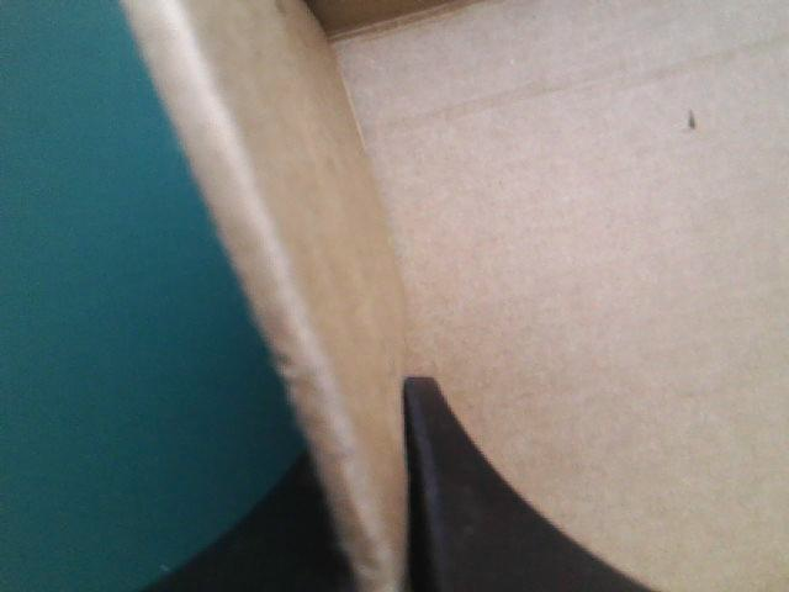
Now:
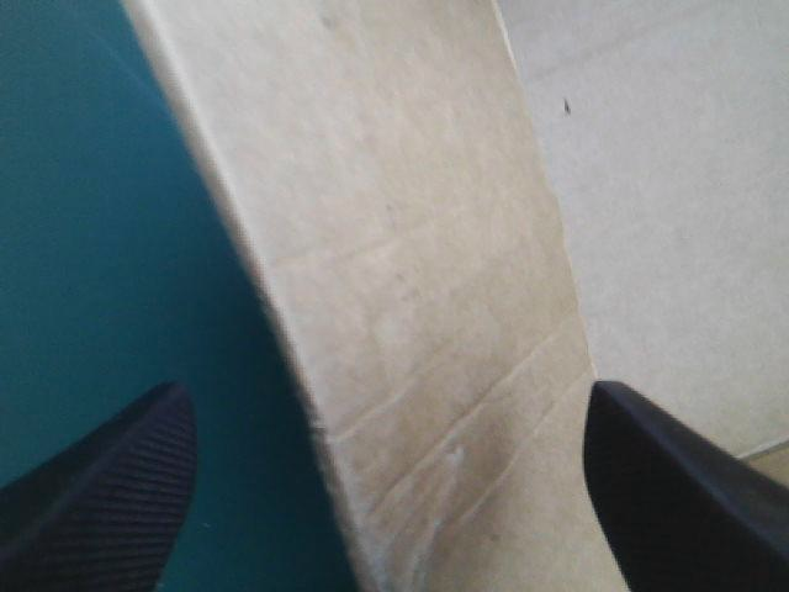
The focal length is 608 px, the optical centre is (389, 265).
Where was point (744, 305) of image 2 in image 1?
out of view
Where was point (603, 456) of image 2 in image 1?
on the gripper
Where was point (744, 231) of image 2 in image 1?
out of view
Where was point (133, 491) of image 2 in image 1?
on the gripper
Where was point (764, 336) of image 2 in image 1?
out of view
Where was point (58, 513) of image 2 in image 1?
on the gripper
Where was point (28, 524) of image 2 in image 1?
on the gripper
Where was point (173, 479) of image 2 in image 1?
on the gripper
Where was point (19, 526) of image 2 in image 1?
on the gripper
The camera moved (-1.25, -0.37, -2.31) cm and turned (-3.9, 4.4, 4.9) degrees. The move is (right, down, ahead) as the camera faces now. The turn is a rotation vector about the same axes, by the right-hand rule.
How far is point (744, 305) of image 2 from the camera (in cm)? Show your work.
In image 1: out of view, so can't triangulate
Depth by eye: about 20.9 cm
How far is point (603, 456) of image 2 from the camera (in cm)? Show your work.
In image 1: it moves with the camera, so can't triangulate
Depth by eye: about 11.1 cm
